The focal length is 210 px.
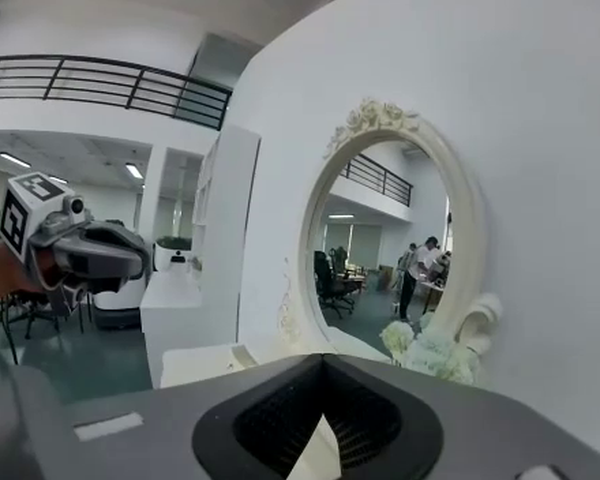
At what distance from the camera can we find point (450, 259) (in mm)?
291

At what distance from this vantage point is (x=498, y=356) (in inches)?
8.52

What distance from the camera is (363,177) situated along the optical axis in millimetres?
537

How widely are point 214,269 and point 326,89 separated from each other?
116.2 centimetres

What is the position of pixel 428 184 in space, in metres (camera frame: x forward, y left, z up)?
(0.357, -0.255, 0.114)

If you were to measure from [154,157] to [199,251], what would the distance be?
2.129 metres

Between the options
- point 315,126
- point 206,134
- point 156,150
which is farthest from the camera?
point 206,134

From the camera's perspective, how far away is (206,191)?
140.6 centimetres

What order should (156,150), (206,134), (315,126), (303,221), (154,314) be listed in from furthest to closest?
1. (206,134)
2. (156,150)
3. (154,314)
4. (315,126)
5. (303,221)

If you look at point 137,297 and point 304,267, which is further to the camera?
point 137,297

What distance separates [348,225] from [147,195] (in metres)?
3.185

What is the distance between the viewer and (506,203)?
239 millimetres

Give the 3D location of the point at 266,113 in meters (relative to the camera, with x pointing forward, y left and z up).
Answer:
(1.342, 0.252, 0.893)

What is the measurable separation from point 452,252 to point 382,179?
26.5 centimetres

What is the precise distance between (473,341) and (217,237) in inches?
52.00

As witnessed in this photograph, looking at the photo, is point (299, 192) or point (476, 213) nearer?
point (476, 213)

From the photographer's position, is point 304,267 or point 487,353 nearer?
point 487,353

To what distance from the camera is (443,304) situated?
282mm

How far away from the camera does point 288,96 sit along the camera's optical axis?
3.485 ft

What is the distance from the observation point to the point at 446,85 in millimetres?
329

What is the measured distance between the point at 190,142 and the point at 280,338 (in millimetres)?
3353

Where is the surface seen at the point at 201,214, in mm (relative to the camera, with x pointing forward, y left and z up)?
(1617, 807, 207)

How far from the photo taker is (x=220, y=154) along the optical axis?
1243mm
